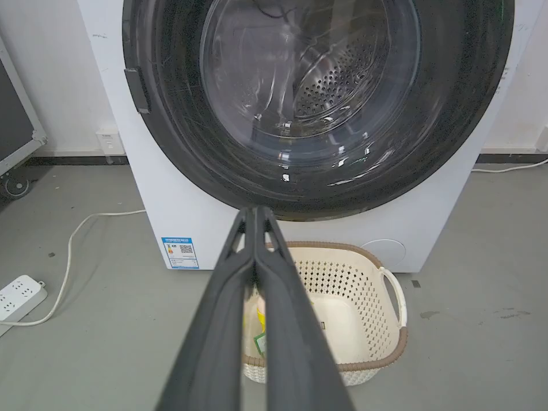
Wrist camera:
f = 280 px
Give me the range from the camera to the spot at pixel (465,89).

365 millimeters

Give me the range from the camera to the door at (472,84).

360 millimeters

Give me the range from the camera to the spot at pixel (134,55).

353 millimeters

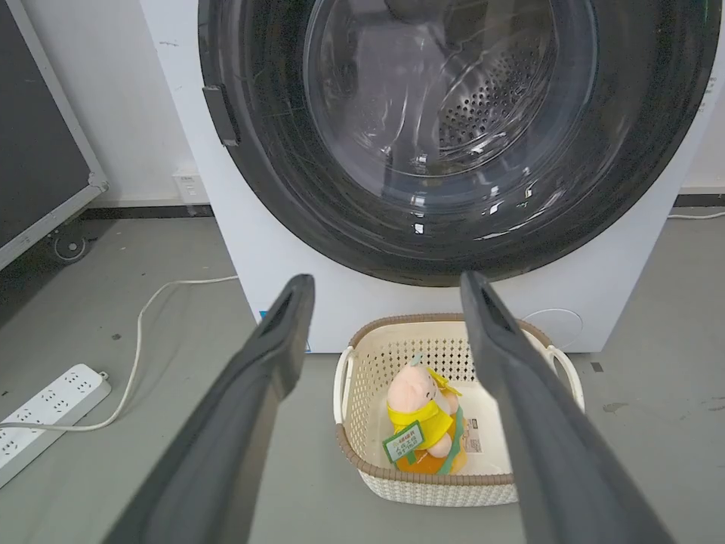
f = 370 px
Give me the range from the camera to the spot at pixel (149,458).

610 millimeters

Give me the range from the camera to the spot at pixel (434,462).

487 millimeters

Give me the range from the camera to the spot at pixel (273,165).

427 millimeters

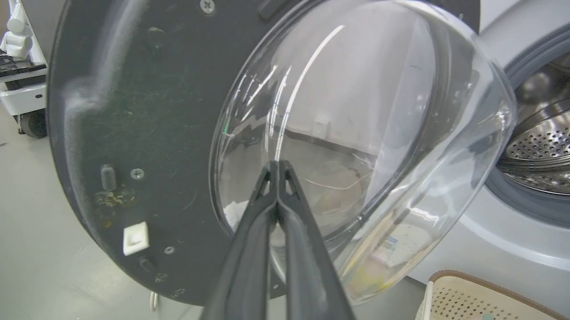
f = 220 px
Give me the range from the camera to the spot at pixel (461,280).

445 millimeters

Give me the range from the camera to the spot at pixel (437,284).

481 millimeters

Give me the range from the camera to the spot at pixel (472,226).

428 millimeters

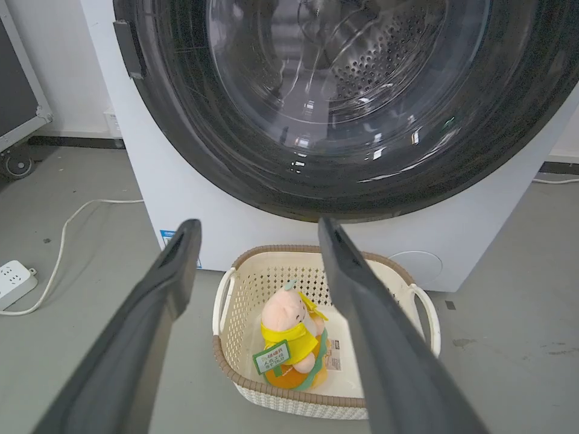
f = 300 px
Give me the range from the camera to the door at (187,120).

367 millimeters

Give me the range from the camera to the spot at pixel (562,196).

932 millimeters

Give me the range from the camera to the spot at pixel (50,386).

473 millimeters

